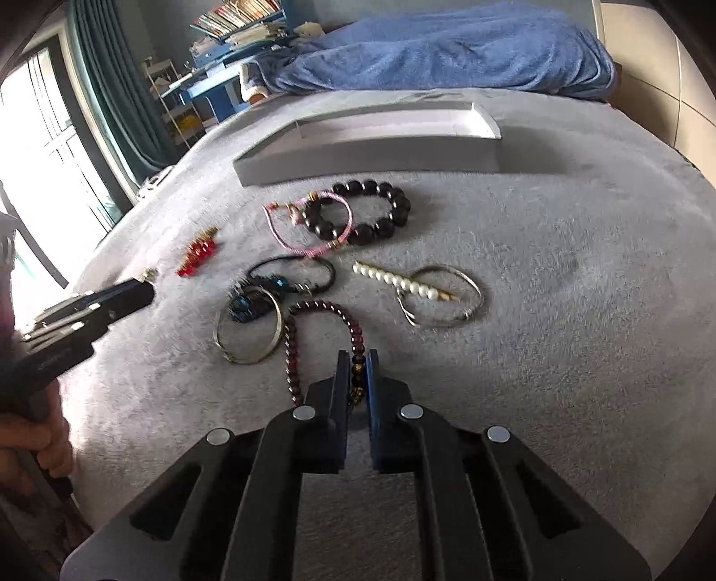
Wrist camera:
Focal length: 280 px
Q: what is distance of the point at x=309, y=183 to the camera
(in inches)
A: 10.6in
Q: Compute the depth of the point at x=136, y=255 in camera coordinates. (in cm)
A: 28.9cm
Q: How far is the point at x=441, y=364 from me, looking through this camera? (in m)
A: 0.119m
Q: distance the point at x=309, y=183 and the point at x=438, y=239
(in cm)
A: 16.0cm
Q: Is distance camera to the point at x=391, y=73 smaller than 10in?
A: no
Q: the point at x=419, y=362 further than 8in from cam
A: no
